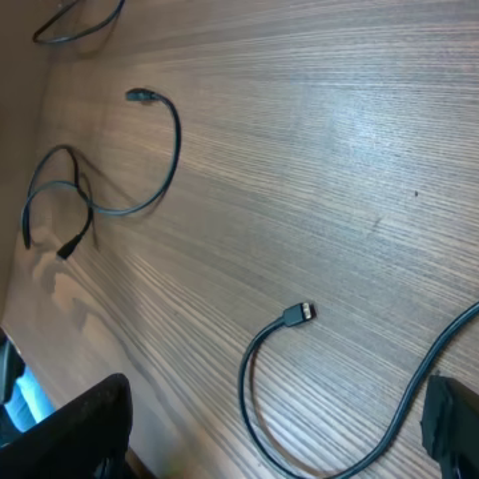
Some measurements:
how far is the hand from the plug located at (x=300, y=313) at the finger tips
9.8 in
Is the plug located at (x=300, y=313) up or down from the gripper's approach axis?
down
